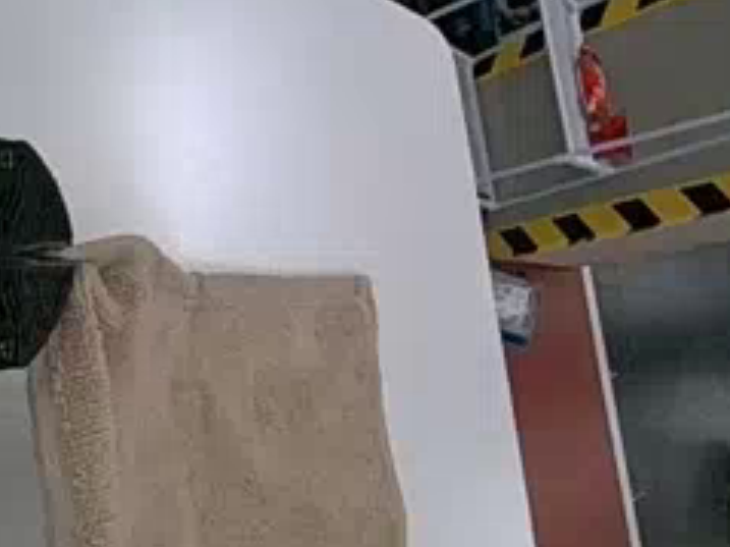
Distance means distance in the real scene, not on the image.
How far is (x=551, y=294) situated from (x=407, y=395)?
91.83 inches

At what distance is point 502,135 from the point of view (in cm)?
228.5

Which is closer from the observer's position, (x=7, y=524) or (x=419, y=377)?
(x=7, y=524)

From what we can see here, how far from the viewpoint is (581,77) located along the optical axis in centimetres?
188.2

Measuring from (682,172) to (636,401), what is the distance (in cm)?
161.0

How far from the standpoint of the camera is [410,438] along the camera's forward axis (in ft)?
1.532

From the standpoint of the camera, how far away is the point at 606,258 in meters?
2.603

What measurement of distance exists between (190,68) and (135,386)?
0.609 feet

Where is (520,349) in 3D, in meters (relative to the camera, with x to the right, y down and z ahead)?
(0.539, 0.267, 2.407)

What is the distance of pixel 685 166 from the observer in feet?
6.392

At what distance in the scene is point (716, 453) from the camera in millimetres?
4076

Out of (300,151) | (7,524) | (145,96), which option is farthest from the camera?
(300,151)

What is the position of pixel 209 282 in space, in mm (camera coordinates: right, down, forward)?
(-84, 5, 347)

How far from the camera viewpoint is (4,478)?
9.94 inches

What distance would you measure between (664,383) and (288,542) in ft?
11.913

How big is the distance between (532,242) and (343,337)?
1.948 m

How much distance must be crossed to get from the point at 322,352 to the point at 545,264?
2400 millimetres

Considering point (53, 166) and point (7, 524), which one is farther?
point (53, 166)

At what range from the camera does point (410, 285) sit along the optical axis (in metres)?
0.501

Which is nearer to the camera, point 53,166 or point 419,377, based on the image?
point 53,166

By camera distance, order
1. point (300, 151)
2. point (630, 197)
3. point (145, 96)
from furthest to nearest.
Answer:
point (630, 197), point (300, 151), point (145, 96)

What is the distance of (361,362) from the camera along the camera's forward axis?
1.423 ft

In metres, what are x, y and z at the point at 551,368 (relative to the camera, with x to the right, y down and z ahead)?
(0.686, 0.352, 2.566)
